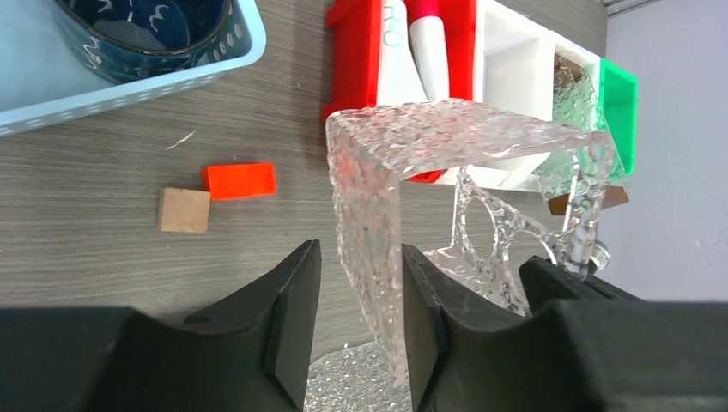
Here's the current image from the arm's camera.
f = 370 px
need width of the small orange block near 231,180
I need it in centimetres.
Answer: about 2.5 cm
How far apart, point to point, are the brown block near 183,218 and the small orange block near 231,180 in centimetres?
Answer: about 4.4 cm
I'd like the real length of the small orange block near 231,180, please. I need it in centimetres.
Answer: about 5.3 cm
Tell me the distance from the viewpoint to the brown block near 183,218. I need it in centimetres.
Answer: about 25.7 cm
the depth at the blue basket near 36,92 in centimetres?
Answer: about 23.2 cm
